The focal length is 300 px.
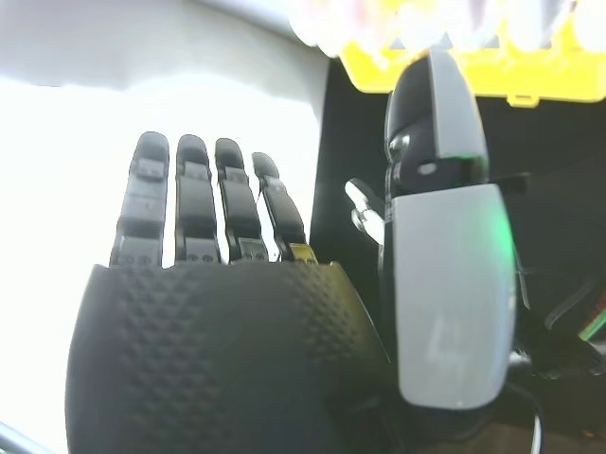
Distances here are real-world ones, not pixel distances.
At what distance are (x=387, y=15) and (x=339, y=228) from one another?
1.377ft

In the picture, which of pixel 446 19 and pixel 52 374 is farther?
pixel 52 374

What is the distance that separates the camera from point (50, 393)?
0.32 meters

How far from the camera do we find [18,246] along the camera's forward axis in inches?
11.31

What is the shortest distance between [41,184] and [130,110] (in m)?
0.12

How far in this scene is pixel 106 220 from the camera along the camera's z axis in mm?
338

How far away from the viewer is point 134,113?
0.34m

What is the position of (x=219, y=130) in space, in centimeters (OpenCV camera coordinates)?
(-11.9, -15.8, 42.0)

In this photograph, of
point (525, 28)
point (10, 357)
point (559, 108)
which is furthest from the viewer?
point (559, 108)

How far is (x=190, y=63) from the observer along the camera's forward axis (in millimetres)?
378

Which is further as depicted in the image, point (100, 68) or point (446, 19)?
point (100, 68)

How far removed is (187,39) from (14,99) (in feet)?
0.67

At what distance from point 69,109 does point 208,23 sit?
21.0 cm

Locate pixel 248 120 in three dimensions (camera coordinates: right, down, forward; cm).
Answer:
(-8.4, -18.6, 45.3)

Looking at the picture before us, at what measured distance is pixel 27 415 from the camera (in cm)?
30.9

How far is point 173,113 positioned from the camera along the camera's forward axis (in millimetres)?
373

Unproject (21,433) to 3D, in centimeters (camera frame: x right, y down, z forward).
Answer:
(-31.2, 20.9, 30.6)

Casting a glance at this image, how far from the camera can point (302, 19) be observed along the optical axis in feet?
0.85

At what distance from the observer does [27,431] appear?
0.31 metres

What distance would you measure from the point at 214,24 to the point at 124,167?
229mm

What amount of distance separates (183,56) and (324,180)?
32.0 cm

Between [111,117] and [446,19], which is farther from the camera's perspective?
[111,117]

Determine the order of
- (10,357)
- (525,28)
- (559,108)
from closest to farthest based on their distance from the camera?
(525,28) < (10,357) < (559,108)
